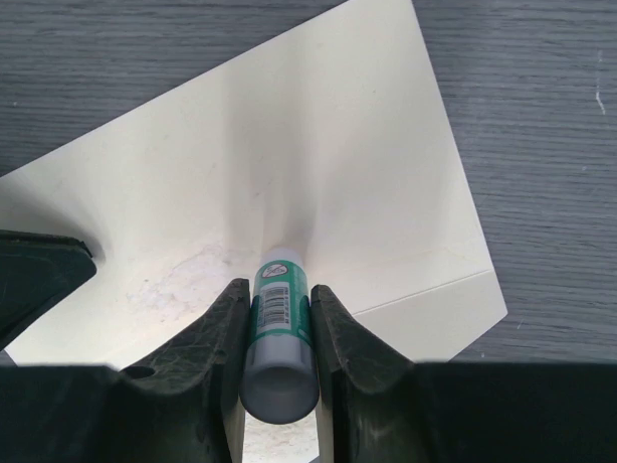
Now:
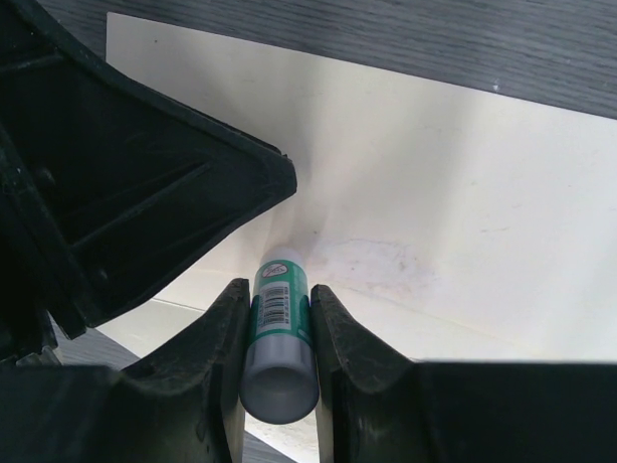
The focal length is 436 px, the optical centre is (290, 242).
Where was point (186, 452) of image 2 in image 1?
on the gripper
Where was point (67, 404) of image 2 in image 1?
on the gripper
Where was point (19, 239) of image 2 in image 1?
out of view
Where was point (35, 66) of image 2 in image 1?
out of view
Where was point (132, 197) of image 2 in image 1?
out of view
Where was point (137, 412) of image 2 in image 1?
on the gripper
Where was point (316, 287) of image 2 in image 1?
on the gripper
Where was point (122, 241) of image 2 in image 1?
out of view
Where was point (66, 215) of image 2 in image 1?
out of view
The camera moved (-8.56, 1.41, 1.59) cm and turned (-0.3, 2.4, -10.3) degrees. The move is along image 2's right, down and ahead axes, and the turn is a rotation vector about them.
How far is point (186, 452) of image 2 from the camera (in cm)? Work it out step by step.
Same point in image 1: it moves with the camera, so can't triangulate
Estimated depth ≈ 5.8 cm
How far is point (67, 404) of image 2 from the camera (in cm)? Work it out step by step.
Same point in image 1: it moves with the camera, so can't triangulate
Estimated depth ≈ 3.3 cm
